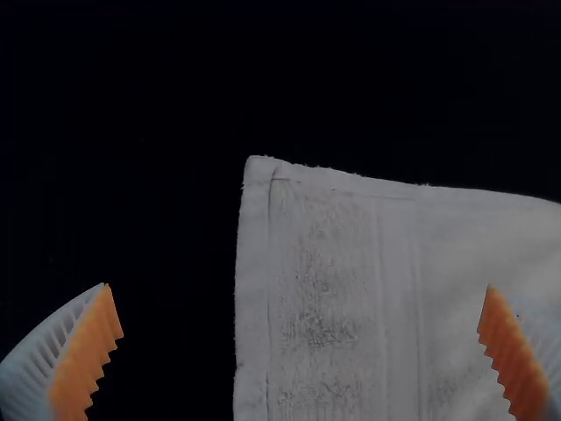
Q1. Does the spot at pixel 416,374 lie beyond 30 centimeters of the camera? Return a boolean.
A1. False

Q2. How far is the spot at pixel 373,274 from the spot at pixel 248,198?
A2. It comes to 6.3 centimeters.

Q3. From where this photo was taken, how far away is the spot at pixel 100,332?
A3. It's 11.0 centimeters away.

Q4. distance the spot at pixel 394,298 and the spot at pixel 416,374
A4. About 3.6 centimeters, straight-line.

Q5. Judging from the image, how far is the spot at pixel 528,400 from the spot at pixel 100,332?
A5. I get 10.5 centimeters.

